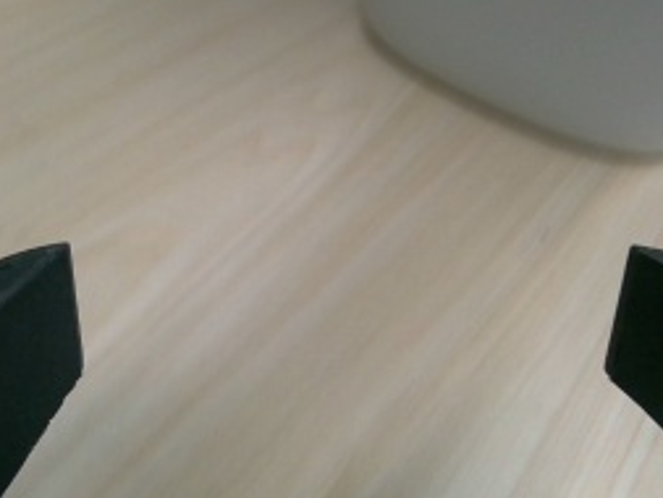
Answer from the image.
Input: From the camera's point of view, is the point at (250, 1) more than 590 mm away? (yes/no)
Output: No
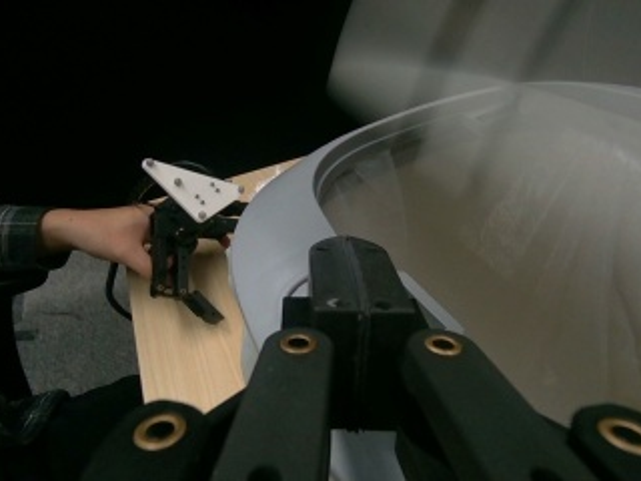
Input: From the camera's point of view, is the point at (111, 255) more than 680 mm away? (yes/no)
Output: No
